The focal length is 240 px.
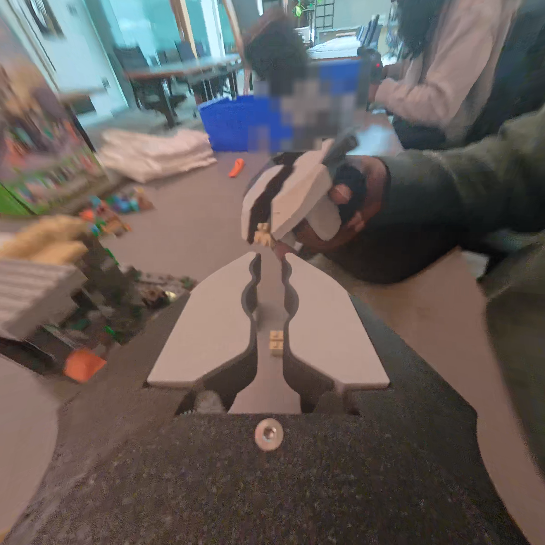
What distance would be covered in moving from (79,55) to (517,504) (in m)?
6.728

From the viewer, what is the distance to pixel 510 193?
27.1 cm

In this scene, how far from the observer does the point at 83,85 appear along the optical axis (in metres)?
4.300

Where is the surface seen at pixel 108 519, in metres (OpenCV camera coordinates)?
(-0.027, 0.040, 0.038)

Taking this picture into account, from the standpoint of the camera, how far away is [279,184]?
0.598 ft

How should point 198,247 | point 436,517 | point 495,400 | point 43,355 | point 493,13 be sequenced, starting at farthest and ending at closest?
1. point 493,13
2. point 198,247
3. point 43,355
4. point 495,400
5. point 436,517

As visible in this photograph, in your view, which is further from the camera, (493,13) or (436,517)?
(493,13)

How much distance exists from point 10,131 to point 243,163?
38.5cm

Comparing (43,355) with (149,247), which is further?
(149,247)

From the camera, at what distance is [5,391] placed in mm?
195

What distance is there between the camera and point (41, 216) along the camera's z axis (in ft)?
1.367

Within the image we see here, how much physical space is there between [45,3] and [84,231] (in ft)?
20.969

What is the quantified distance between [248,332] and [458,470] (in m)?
0.058

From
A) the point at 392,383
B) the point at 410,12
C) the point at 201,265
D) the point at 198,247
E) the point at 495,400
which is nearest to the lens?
the point at 392,383

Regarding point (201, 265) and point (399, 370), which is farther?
point (201, 265)

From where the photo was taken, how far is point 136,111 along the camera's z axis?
4.720 metres

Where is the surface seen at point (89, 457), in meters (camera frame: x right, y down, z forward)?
(-0.037, 0.038, 0.048)

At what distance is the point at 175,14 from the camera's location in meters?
3.954

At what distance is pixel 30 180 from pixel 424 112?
955 mm

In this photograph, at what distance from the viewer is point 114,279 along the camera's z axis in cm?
25.9

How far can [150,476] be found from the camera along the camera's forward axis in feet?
0.141

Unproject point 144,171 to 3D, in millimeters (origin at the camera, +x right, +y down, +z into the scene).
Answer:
(-250, -198, 460)

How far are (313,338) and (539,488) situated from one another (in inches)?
7.37
